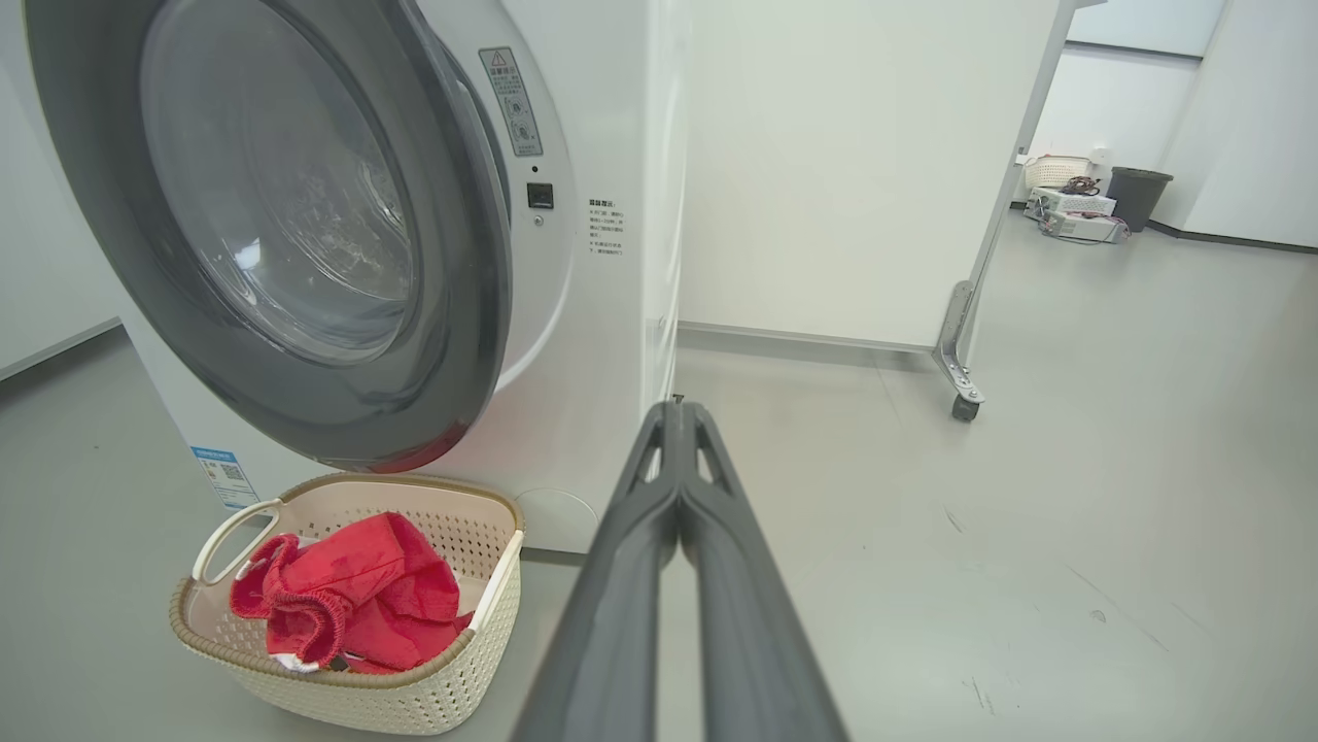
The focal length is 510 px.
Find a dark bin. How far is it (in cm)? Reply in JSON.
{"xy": [1137, 187], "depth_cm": 216.1}
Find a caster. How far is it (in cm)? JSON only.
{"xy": [963, 408], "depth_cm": 90.2}
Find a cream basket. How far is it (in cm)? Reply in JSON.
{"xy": [418, 702], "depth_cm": 37.9}
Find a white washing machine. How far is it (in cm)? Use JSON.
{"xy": [459, 357], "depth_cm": 32.9}
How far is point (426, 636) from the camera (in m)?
0.453
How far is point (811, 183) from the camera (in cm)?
87.8
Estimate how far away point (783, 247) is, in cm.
94.8
